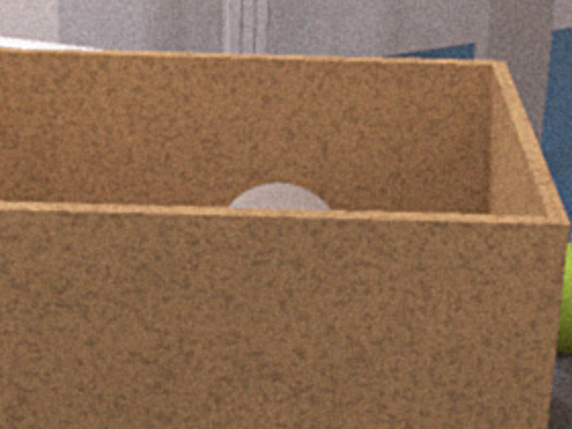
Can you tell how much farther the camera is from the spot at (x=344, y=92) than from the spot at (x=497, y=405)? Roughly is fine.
0.15 meters
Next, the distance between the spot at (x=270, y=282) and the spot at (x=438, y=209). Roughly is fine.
0.22 meters
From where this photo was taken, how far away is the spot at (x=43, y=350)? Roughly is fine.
0.53 meters
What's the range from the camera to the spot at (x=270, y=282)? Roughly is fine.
0.52 meters
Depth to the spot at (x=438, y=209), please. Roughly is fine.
0.71 meters
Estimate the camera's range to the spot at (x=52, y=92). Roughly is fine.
0.69 meters
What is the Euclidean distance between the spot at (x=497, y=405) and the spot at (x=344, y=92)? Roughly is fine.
0.21 meters
